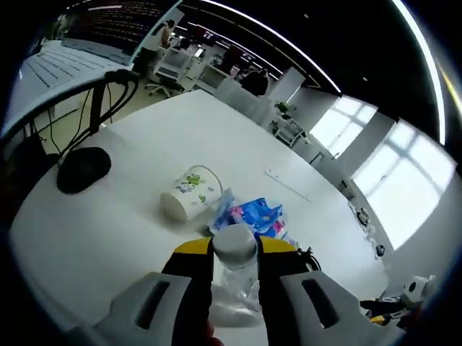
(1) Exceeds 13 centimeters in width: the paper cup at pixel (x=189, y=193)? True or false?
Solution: False
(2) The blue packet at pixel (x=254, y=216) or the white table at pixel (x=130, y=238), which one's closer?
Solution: The white table is nearer.
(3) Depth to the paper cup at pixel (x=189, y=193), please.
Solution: Around 19.3 centimeters.
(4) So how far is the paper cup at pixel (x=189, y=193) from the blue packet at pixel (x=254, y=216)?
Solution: Close to 14.1 centimeters.
